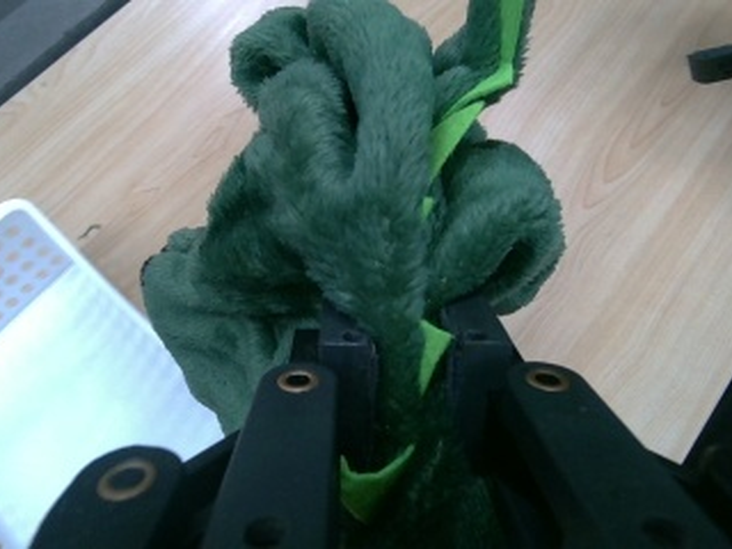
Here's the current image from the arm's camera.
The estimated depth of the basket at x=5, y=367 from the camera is 343 millimetres.
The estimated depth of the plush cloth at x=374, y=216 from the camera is 78 millimetres.
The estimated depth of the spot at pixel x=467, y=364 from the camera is 80 millimetres.
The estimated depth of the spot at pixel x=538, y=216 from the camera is 92 millimetres.
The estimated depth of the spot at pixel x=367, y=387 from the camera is 83 millimetres.
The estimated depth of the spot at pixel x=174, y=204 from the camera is 389 millimetres.
